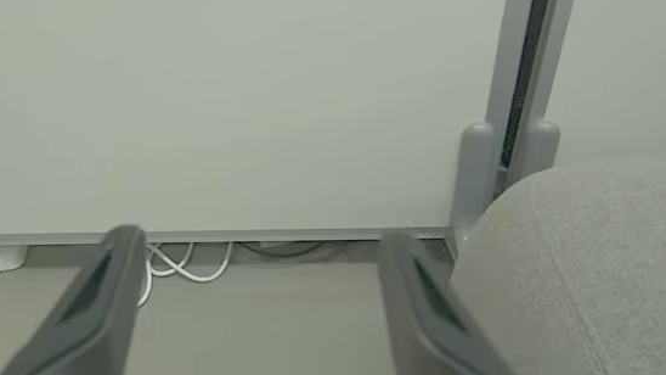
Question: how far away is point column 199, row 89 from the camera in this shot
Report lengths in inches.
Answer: 29.4 inches

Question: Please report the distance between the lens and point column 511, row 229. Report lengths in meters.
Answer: 0.466 meters

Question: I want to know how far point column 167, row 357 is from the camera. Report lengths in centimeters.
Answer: 76.7 centimeters

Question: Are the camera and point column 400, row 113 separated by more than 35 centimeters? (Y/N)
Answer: Y

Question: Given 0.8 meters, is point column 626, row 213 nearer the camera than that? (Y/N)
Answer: Y

